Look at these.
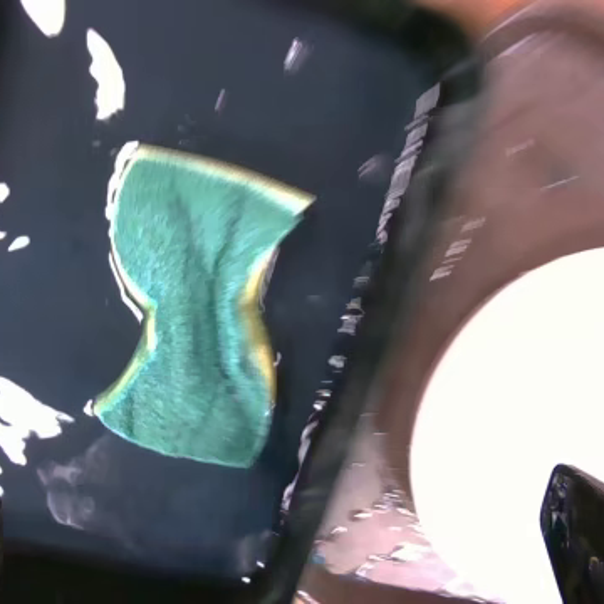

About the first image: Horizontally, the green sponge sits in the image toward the left.
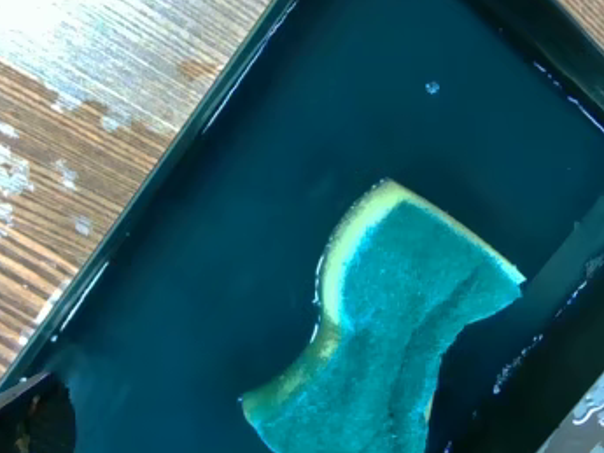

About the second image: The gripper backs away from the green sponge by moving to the left.
